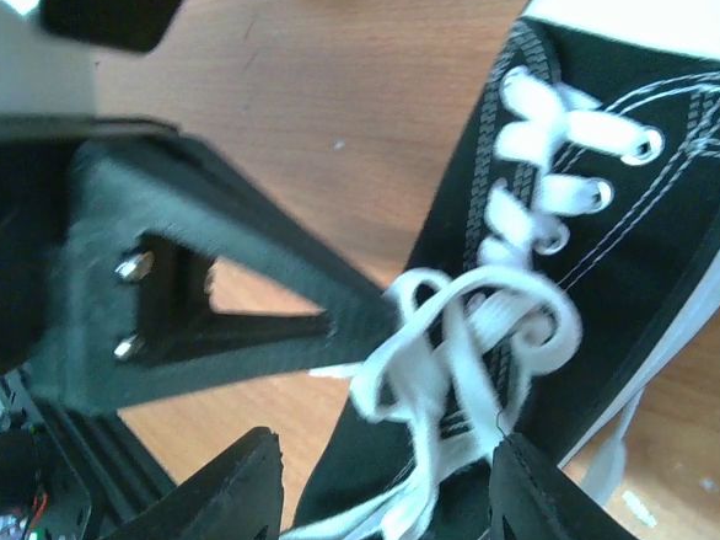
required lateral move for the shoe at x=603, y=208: right
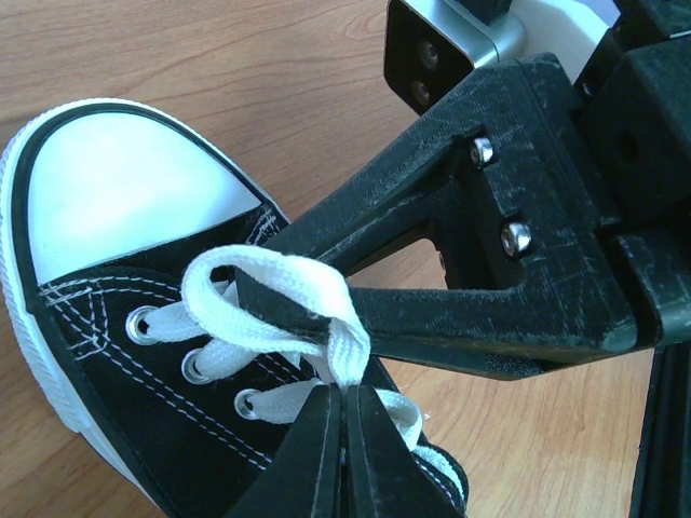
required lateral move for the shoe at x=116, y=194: left
